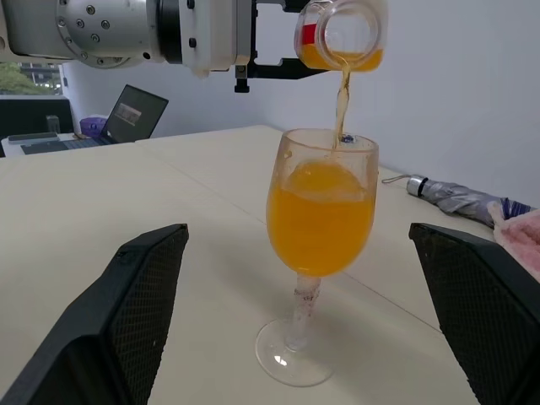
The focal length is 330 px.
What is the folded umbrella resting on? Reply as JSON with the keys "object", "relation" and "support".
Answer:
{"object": "folded umbrella", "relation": "on", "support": "table"}
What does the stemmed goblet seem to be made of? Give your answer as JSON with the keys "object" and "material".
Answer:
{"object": "stemmed goblet", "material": "clear glass or clear plastic"}
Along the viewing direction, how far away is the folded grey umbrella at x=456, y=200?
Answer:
53.1 centimeters
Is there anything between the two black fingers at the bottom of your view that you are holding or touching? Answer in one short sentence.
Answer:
No, the stemmed glass stands beyond my open fingers, and they aren't holding or touching anything.
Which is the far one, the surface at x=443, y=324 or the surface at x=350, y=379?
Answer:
The surface at x=350, y=379
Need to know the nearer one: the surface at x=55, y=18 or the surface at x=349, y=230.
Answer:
The surface at x=349, y=230
